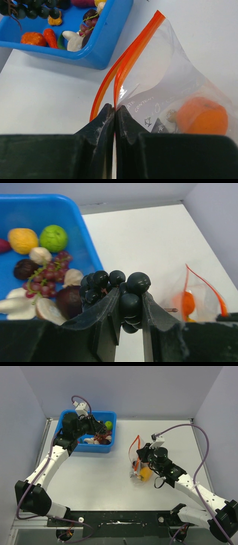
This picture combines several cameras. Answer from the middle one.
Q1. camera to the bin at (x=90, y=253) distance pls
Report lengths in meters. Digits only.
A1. 0.363

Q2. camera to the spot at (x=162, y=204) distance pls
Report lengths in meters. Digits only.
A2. 0.735

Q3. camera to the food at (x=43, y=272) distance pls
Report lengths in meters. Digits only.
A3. 0.384

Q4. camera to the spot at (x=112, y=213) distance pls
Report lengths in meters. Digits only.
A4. 0.599

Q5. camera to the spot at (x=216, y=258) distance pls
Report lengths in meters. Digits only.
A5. 0.706

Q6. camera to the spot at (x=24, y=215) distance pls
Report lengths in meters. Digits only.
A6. 0.400

